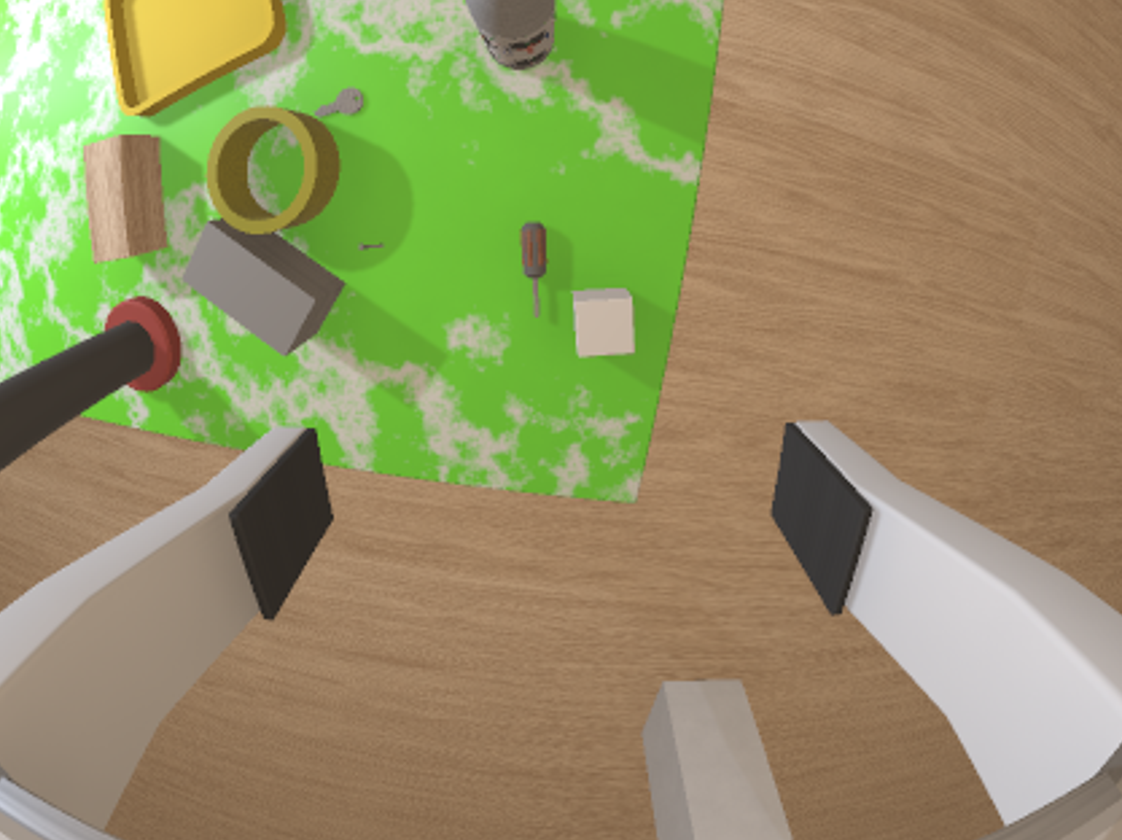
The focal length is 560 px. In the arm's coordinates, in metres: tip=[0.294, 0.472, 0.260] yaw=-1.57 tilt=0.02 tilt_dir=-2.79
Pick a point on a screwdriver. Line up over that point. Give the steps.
Screwdriver: at (534, 257)
Where the gripper would land: (549, 260)
Gap right in the image ≈ -0.011 m
Gap up in the image ≈ 0.006 m
Image right, in the arm's axes = (cos(yaw), sin(yaw)) = (cos(-1.57), sin(-1.57)) = (0.001, -1.000)
Image up, in the arm's axes = (-sin(yaw), cos(yaw)) = (1.000, 0.001)
Move = gap right · image right + gap up · image up = -0.011 · (0.001, -1.000) + 0.006 · (1.000, 0.001) = (0.006, 0.011) m
Goal = tip + move = (0.294, 0.472) + (0.006, 0.011) = (0.300, 0.483) m
Distance to move = √(0.006² + 0.011²) = 0.013 m
Lined up already (within 0.02 m)? 0.013 < 0.02, so yes
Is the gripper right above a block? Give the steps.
Block: at (604, 321)
Where the gripper would land: (549, 260)
Gap right in the image ≈ 0.038 m
Gap up in the image ≈ -0.038 m
Image right, in the arm's axes = (cos(yaw), sin(yaw)) = (cos(-1.57), sin(-1.57)) = (0.001, -1.000)
Image up, in the arm's axes = (-sin(yaw), cos(yaw)) = (1.000, 0.001)
Move = gap right · image right + gap up · image up = 0.038 · (0.001, -1.000) + (-0.038) · (1.000, 0.001) = (-0.038, -0.038) m
Goal = tip + move = (0.294, 0.472) + (-0.038, -0.038) = (0.256, 0.434) m
Distance to move = √((-0.038)² + (-0.038)²) = 0.054 m
Lined up (within 0.02 m)? 0.054 ≥ 0.02, so no
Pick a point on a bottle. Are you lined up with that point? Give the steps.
Bottle: at (512, 4)
Where the gripper would land: (549, 260)
Gap right in the image ≈ -0.017 m
Gap up in the image ≈ 0.157 m
Image right, in the arm's axes = (cos(yaw), sin(yaw)) = (cos(-1.57), sin(-1.57)) = (0.001, -1.000)
Image up, in the arm's axes = (-sin(yaw), cos(yaw)) = (1.000, 0.001)
Move = gap right · image right + gap up · image up = -0.017 · (0.001, -1.000) + 0.157 · (1.000, 0.001) = (0.157, 0.017) m
Goal = tip + move = (0.294, 0.472) + (0.157, 0.017) = (0.451, 0.489) m
Distance to move = √(0.157² + 0.017²) = 0.158 m
Lined up (within 0.02 m)? 0.158 ≥ 0.02, so no
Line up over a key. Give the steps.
Key: at (343, 103)
Where the gripper would land: (549, 260)
Gap right in the image ≈ -0.157 m
Gap up in the image ≈ 0.132 m
Image right, in the arm's axes = (cos(yaw), sin(yaw)) = (cos(-1.57), sin(-1.57)) = (0.001, -1.000)
Image up, in the arm's axes = (-sin(yaw), cos(yaw)) = (1.000, 0.001)
Move = gap right · image right + gap up · image up = -0.157 · (0.001, -1.000) + 0.132 · (1.000, 0.001) = (0.132, 0.157) m
Goal = tip + move = (0.294, 0.472) + (0.132, 0.157) = (0.426, 0.629) m
Distance to move = √(0.132² + 0.157²) = 0.205 m
Lined up already (within 0.02 m)? 0.205 ≥ 0.02, so no
